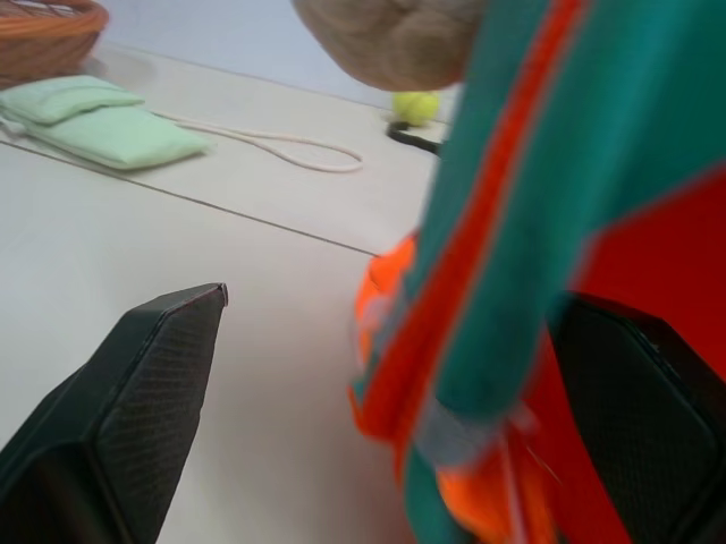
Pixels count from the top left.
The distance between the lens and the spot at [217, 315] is 0.102 m.
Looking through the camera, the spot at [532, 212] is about 0.074 m away.
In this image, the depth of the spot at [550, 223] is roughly 0.074 m.
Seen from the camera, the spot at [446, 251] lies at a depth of 0.091 m.
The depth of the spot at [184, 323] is 0.080 m.
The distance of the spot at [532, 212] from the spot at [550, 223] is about 0.004 m.
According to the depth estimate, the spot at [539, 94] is 0.073 m from the camera.
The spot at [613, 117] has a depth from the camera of 0.067 m.
